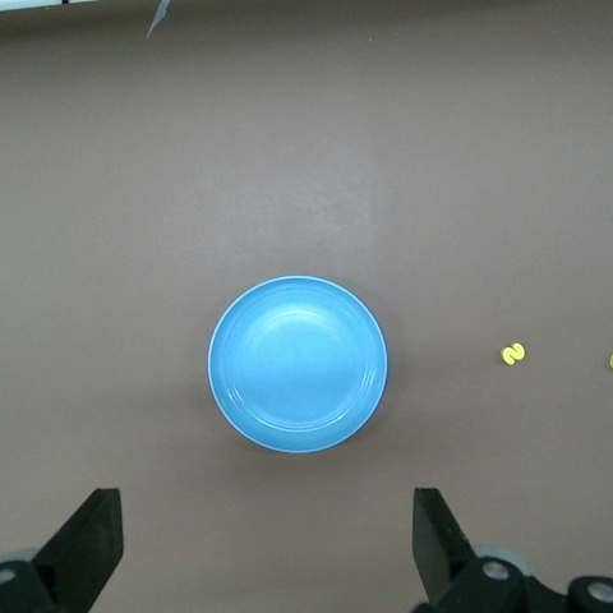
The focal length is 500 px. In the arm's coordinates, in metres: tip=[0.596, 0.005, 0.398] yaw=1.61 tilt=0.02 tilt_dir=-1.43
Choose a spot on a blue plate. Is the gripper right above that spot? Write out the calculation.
Blue plate: pixel (298, 354)
Where the gripper would land: (297, 335)
Gap right in the image ≈ 0.000 m
Gap up in the image ≈ -0.022 m
Image right, in the arm's axes = (cos(yaw), sin(yaw)) = (cos(1.61), sin(1.61)) = (-0.039, 0.999)
Image up, in the arm's axes = (-sin(yaw), cos(yaw)) = (-0.999, -0.039)
Move = gap right × image right + gap up × image up = 0.000 × (-0.039, 0.999) + (-0.022) × (-0.999, -0.039) = (0.022, 0.001) m
Goal = tip + move = (0.596, 0.005) + (0.022, 0.001) = (0.618, 0.006) m
Length of the move = √(0.022² + 0.001²) = 0.022 m
Lined up (within 0.02 m)? 0.022 ≥ 0.02, so no
